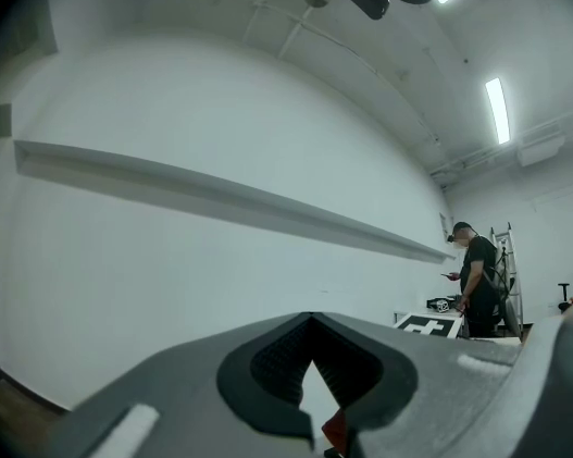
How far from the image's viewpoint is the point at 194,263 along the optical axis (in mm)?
712

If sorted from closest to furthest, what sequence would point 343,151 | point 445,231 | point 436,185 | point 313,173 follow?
1. point 313,173
2. point 343,151
3. point 445,231
4. point 436,185

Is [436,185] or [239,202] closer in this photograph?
[239,202]

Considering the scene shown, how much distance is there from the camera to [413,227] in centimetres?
145.4

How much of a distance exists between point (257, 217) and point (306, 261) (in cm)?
38.9

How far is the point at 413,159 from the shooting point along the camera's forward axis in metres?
2.067

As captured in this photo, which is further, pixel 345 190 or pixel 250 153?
pixel 345 190

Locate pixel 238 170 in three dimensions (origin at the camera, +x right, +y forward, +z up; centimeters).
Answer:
(-23.8, 77.6, 28.6)

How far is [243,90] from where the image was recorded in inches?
35.91

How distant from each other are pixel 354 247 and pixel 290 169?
750 millimetres

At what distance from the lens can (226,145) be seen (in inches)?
30.69

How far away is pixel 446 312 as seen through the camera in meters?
0.853

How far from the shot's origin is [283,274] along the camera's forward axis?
34.92 inches

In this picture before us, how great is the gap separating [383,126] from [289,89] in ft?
4.822

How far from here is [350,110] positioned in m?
1.476

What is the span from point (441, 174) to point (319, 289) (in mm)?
3379

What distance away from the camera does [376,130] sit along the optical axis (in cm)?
164.7

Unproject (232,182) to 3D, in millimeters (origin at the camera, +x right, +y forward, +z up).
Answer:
(-258, 750, 218)

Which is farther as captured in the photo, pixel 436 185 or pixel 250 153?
pixel 436 185

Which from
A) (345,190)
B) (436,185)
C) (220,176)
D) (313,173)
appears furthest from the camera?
(436,185)

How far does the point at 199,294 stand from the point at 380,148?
2.046 meters

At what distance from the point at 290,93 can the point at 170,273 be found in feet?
4.831

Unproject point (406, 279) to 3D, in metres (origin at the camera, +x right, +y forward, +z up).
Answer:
(1.262, 1.432, -0.542)
